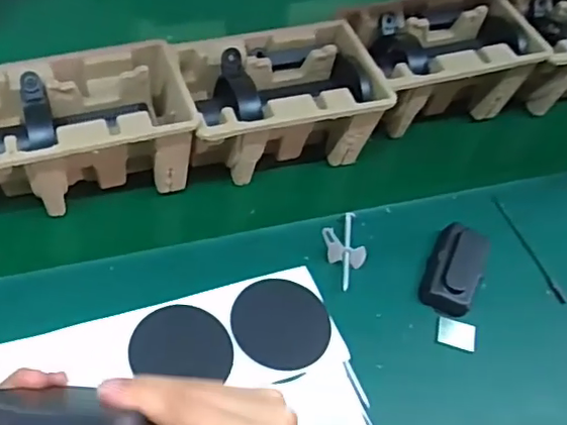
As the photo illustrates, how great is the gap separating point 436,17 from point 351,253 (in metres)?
0.36

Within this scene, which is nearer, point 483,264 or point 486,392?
point 486,392

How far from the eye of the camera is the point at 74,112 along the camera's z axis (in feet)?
1.94

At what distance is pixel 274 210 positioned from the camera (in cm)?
71.5

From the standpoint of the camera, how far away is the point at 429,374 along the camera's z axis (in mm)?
569

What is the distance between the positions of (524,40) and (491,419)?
467 millimetres

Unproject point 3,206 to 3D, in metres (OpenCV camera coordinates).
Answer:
(-0.313, -0.007, 0.586)

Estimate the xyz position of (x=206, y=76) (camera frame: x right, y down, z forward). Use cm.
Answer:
(-9.3, -15.4, 65.8)

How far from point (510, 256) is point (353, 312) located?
0.19 meters

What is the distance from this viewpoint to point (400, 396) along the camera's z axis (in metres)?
0.55

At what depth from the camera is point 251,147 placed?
0.63 m

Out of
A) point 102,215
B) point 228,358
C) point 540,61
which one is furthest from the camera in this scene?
point 540,61

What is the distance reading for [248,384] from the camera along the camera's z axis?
50.2 centimetres

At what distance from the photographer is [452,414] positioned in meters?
0.55

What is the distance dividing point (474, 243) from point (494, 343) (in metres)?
0.11

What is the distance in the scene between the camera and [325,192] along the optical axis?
741 millimetres

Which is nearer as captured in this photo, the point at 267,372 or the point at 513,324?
the point at 267,372

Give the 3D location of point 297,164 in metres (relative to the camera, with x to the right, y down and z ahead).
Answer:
(0.012, -0.057, 0.720)

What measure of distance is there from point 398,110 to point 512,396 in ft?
1.16

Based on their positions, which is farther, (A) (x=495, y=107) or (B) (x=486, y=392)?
(A) (x=495, y=107)

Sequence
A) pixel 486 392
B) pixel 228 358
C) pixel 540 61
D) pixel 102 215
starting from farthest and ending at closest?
pixel 540 61 > pixel 102 215 > pixel 486 392 > pixel 228 358

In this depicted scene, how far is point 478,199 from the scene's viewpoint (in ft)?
2.38

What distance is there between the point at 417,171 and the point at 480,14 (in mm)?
208
